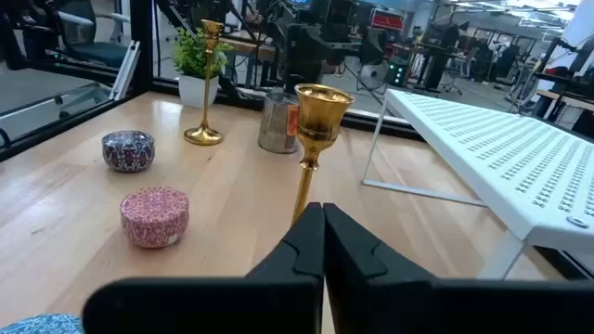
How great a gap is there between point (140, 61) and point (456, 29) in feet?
15.040

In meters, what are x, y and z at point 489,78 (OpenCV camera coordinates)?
(2.677, -1.218, 4.142)

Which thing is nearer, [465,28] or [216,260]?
[216,260]

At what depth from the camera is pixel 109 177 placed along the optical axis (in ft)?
1.236

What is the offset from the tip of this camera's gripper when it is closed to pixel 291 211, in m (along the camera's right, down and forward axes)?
(-0.016, 0.040, 0.276)

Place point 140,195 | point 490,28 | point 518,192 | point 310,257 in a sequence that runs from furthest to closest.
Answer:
point 490,28 → point 140,195 → point 518,192 → point 310,257

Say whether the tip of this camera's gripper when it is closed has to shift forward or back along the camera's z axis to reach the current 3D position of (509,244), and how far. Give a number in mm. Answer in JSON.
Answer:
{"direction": "forward", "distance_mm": 57}

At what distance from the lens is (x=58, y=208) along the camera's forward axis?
313 millimetres

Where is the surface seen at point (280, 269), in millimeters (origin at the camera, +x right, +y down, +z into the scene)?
(-3, 21, 61)

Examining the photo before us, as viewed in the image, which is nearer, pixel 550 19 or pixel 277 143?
pixel 277 143

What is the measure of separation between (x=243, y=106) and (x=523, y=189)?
624 millimetres

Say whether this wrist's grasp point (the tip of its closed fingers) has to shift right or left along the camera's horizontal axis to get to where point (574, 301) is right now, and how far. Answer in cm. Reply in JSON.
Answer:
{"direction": "right", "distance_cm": 2.1}

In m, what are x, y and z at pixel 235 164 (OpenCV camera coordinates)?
(-0.095, -0.002, 0.468)

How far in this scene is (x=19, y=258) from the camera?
9.91 inches

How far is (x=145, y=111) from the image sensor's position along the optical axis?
0.595 meters

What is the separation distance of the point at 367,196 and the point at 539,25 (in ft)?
16.068

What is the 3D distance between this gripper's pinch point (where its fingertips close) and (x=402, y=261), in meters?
0.046

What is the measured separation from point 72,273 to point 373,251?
0.922ft

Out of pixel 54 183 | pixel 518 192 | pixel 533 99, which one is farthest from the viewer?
pixel 533 99

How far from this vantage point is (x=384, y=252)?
0.069 metres

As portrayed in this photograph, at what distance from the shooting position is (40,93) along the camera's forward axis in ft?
1.875

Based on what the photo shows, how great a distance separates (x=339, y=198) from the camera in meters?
0.438

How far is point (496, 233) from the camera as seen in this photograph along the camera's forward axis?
1.405ft

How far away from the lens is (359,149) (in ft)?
2.045

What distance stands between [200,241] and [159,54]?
56.7 centimetres

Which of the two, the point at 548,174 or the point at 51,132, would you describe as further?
the point at 51,132

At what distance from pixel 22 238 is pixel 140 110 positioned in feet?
1.213
